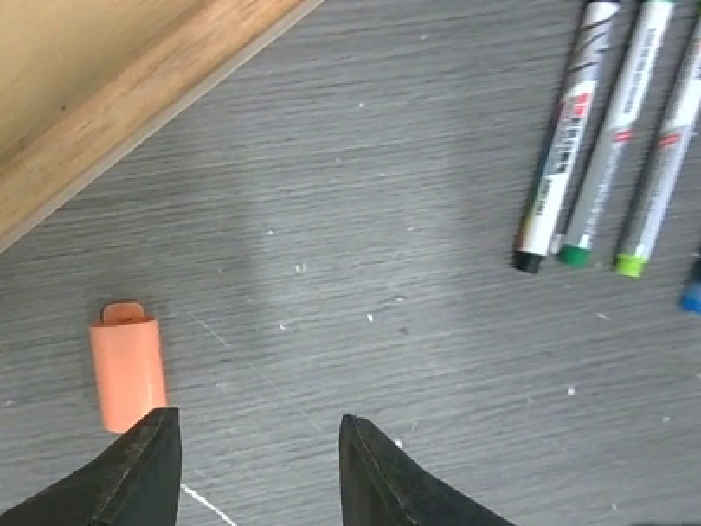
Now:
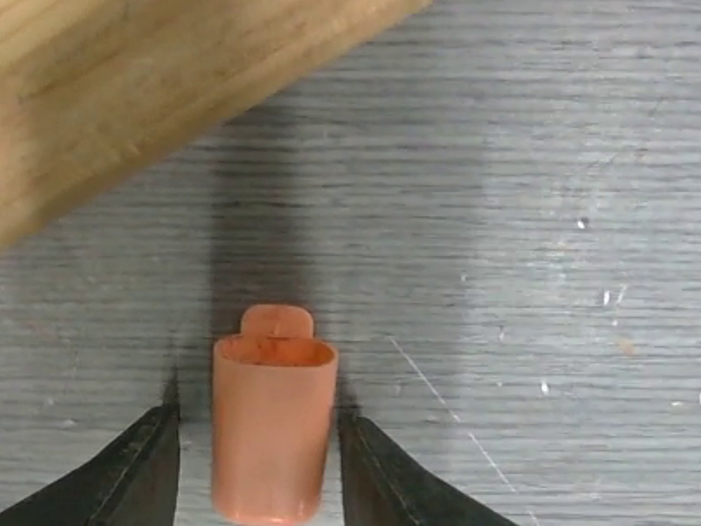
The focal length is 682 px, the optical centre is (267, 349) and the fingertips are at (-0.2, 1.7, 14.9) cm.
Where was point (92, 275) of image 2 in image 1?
[15, 304]
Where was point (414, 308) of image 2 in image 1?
[198, 292]
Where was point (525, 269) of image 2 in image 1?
[251, 260]
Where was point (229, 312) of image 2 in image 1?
[95, 312]
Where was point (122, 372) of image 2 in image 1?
[39, 362]
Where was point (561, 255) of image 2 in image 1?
[267, 249]
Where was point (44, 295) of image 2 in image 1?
out of view
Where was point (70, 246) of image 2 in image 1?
[0, 289]
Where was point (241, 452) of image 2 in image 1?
[113, 392]
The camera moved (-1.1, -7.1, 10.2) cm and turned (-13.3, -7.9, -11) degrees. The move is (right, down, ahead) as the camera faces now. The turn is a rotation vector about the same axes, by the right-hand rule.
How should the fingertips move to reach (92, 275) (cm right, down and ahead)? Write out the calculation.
Same point in image 1: (15, 304)
Lens distortion: small
Without the rotation = (15, 304) rotated by (13.3, 7.9, 11) degrees = (136, 106)
Shift in y = 106 - 275 = -169 px
Pixels from centre = 106 - 349 = -243 px
Depth = (focal length · move down - pixels from centre · move ahead) / shift = (682 · (-7.1) - (-243) · 10.2) / (-169) = (-4842.2 - (-2478.6)) / (-169) = -2363.6 / (-169) = 14.0 cm
Right of the camera = (x - centre x) · depth / focal length = (92 - 267) · 14.0 / 682 = -3.6 cm
Down from the camera = (y - centre y) · depth / focal length = (275 - 349) · 14.0 / 682 = -1.5 cm
From the fingertips = (right, down, depth) - fingertips = (-3.6, -1.5, 14.0) - (-0.2, 1.7, 14.9) = (-3.4, -3.2, -0.9) cm
If I closed now, would that point be between the fingertips? no
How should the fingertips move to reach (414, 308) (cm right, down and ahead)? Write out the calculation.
Same point in image 1: (198, 292)
Lens distortion: small
Without the rotation = (198, 292) rotated by (13.3, 7.9, 11) degrees = (319, 124)
Shift in y = 124 - 308 = -184 px
Pixels from centre = 124 - 349 = -225 px
Depth = (focal length · move down - pixels from centre · move ahead) / shift = (682 · (-7.1) - (-225) · 10.2) / (-184) = (-4842.2 - (-2295)) / (-184) = -2547.2 / (-184) = 13.8 cm
Right of the camera = (x - centre x) · depth / focal length = (414 - 267) · 13.8 / 682 = 3.0 cm
Down from the camera = (y - centre y) · depth / focal length = (308 - 349) · 13.8 / 682 = -0.8 cm
From the fingertips = (right, down, depth) - fingertips = (3.0, -0.8, 13.8) - (-0.2, 1.7, 14.9) = (3.2, -2.5, -1.1) cm
If I closed now, would that point be between the fingertips? no
